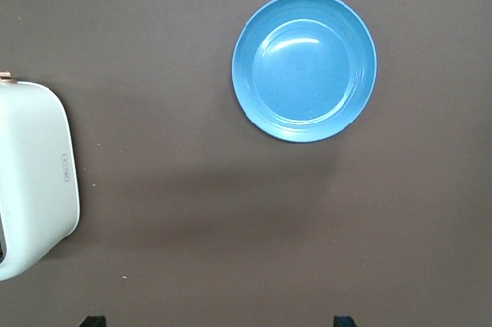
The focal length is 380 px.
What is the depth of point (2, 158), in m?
0.406
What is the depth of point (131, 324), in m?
0.642
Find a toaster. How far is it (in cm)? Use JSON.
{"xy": [8, 121], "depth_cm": 41.1}
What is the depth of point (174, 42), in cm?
53.2
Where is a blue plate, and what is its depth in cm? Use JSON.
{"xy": [305, 55], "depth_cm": 53.5}
